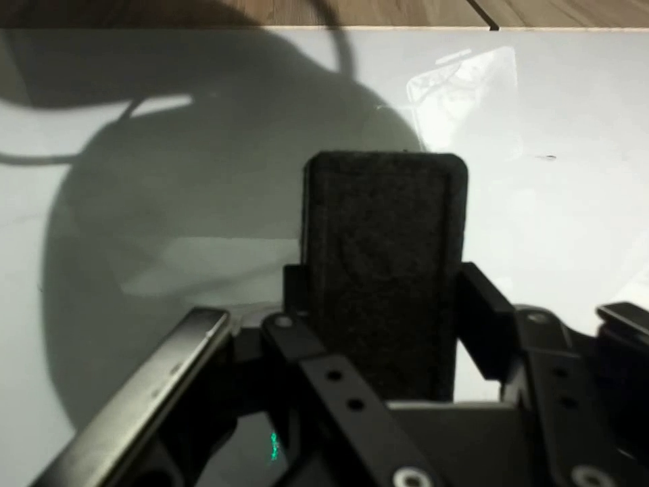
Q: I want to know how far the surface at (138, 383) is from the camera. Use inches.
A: ~3.8 in
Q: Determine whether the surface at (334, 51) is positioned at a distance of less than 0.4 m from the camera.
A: no
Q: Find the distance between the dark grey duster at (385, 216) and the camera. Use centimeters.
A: ~17.1 cm
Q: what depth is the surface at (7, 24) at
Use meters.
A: ~0.527 m
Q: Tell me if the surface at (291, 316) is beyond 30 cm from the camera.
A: no
